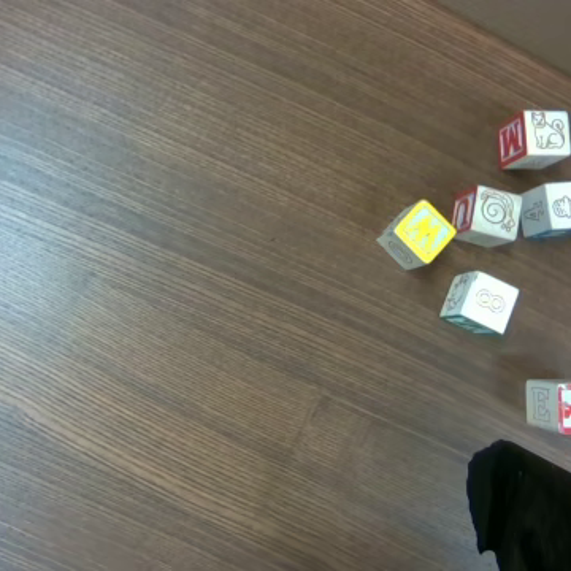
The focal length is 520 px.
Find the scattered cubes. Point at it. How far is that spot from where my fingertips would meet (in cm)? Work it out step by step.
Where the fingertips would meet: pixel (230, 469), depth: about 9.5 cm
Scattered cubes: pixel (489, 214), depth: about 31.9 cm
Ahead = object depth - fingertip depth = 31.9 - 9.5 = 22.4 cm
Right of the fingertips: about 15.8 cm
Down from the fingertips: about -7.9 cm
Total distance = sqrt(ahead^2 + right^2 + down^2) = sqrt(22.4^2 + 15.8^2 + (-7.9)^2) = 28.5 cm
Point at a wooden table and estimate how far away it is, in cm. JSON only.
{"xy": [45, 238], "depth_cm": 32.4}
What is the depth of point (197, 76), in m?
0.345
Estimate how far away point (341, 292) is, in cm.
33.7
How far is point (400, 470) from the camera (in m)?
0.327
